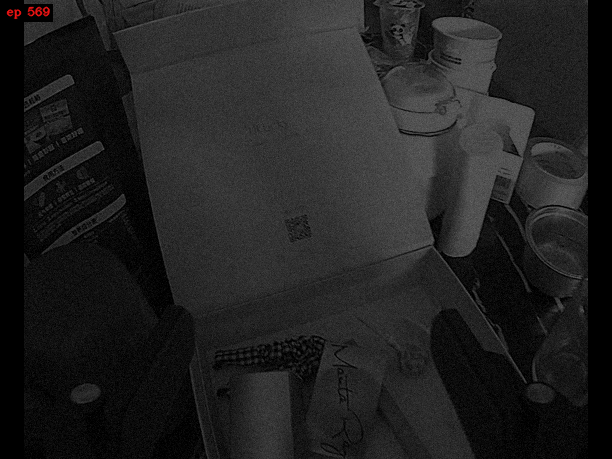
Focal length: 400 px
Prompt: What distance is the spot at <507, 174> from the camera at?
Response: 42.0 cm

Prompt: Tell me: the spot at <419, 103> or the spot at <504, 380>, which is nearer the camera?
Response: the spot at <504, 380>

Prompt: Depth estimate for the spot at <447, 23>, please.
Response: 42.1 cm

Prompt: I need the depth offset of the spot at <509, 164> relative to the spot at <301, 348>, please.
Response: 9.9 cm

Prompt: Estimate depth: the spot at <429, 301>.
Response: 36.0 cm

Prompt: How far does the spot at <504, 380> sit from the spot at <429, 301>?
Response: 29.2 cm

